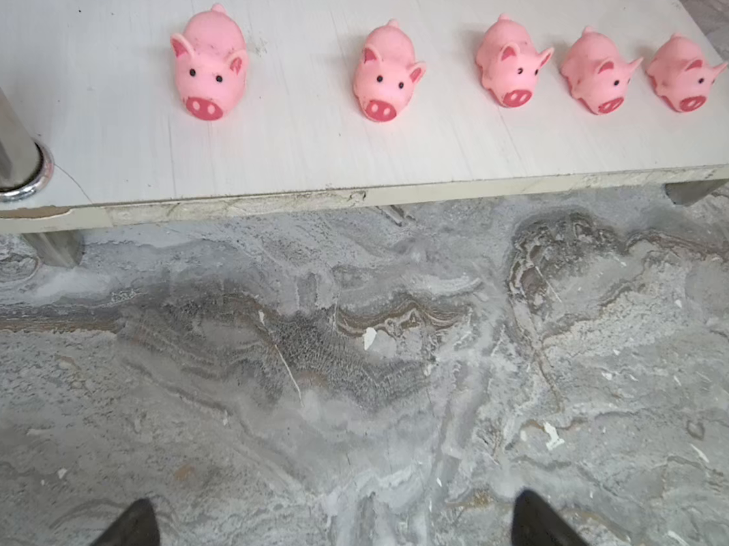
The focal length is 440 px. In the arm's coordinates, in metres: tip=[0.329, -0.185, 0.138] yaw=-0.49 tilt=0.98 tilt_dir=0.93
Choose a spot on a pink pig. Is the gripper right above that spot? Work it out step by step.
Pink pig: at (210, 49)
Going straight down, the gripper lands at: (276, 517)
Gap right in the picture ~ -0.050 m
Gap up in the picture ~ 0.167 m
Picture right, in the arm's axes = (cos(yaw), sin(yaw)) = (cos(-0.49), sin(-0.49)) = (0.882, -0.471)
Picture up, in the arm's axes = (-sin(yaw), cos(yaw)) = (0.471, 0.882)
Move = gap right * picture right + gap up * picture up = -0.050 * (0.882, -0.471) + 0.167 * (0.471, 0.882) = (0.035, 0.171) m
New position = tip + move = (0.329, -0.185) + (0.035, 0.171) = (0.364, -0.014) m
Length of the move = sqrt(0.035**2 + 0.171**2) = 0.175 m
Lined up (within 0.02 m)? 0.175 >= 0.02, so no
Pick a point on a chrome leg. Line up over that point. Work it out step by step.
Chrome leg: at (58, 247)
Going straight down, the gripper lands at: (276, 517)
Gap right in the picture ~ -0.115 m
Gap up in the picture ~ 0.109 m
Picture right, in the arm's axes = (cos(yaw), sin(yaw)) = (cos(-0.49), sin(-0.49)) = (0.882, -0.471)
Picture up, in the arm's axes = (-sin(yaw), cos(yaw)) = (0.471, 0.882)
Move = gap right * picture right + gap up * picture up = -0.115 * (0.882, -0.471) + 0.109 * (0.471, 0.882) = (-0.050, 0.150) m
New position = tip + move = (0.329, -0.185) + (-0.050, 0.150) = (0.279, -0.035) m
Length of the move = sqrt((-0.050)**2 + 0.150**2) = 0.158 m
Lined up to begin with (within 0.02 m)? 0.158 >= 0.02, so no
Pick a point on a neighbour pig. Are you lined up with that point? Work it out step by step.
Neighbour pig: at (680, 73)
Going straight down, the gripper lands at: (276, 517)
Gap right in the picture ~ 0.235 m
Gap up in the picture ~ 0.237 m
Picture right, in the arm's axes = (cos(yaw), sin(yaw)) = (cos(-0.49), sin(-0.49)) = (0.882, -0.471)
Picture up, in the arm's axes = (-sin(yaw), cos(yaw)) = (0.471, 0.882)
Move = gap right * picture right + gap up * picture up = 0.235 * (0.882, -0.471) + 0.237 * (0.471, 0.882) = (0.319, 0.098) m
New position = tip + move = (0.329, -0.185) + (0.319, 0.098) = (0.648, -0.087) m
Length of the move = sqrt(0.319**2 + 0.098**2) = 0.334 m
Lined up (within 0.02 m)? 0.334 >= 0.02, so no
